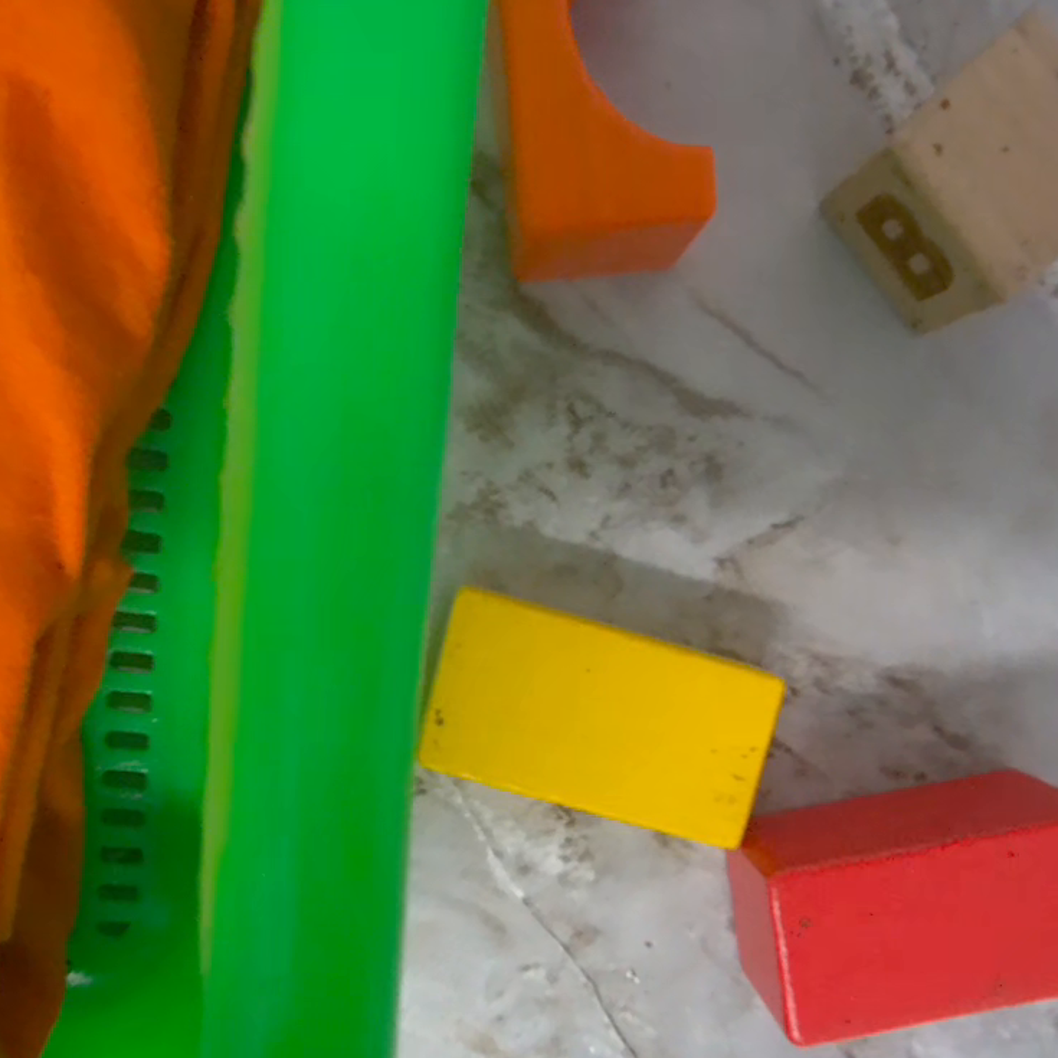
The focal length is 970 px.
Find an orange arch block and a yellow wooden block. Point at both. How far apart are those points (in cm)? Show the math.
Orange arch block: pixel (556, 146), depth ~ 14.2 cm
Yellow wooden block: pixel (596, 719), depth ~ 16.5 cm
Offset across the image ~ 8.1 cm
Depth offset = 16.5 - 14.2 = 2.3 cm
Straight-line distance = sqrt(offset across the image**2 + depth offset**2) = sqrt(8.1**2 + 2.3**2) = 8.4 cm
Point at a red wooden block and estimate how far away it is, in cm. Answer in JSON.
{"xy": [930, 904], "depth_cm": 15.6}
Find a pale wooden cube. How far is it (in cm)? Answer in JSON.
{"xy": [985, 172], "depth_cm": 14.6}
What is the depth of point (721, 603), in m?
0.180
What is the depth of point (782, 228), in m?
0.174
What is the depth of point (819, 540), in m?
0.180
